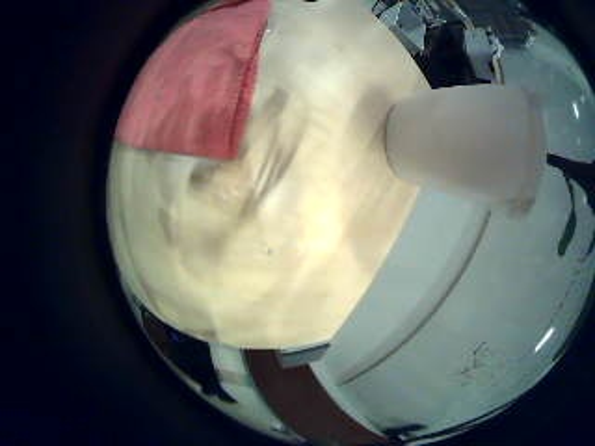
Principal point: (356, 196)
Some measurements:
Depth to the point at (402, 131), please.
The camera sees the point at (402, 131) at a depth of 7.0 inches.
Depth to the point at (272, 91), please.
The camera sees the point at (272, 91) at a depth of 4.3 inches.
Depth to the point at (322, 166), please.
The camera sees the point at (322, 166) at a depth of 6.6 inches.
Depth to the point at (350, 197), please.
The camera sees the point at (350, 197) at a depth of 8.2 inches.
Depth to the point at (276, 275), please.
The camera sees the point at (276, 275) at a depth of 6.7 inches.
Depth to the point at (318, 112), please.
The camera sees the point at (318, 112) at a depth of 5.7 inches.
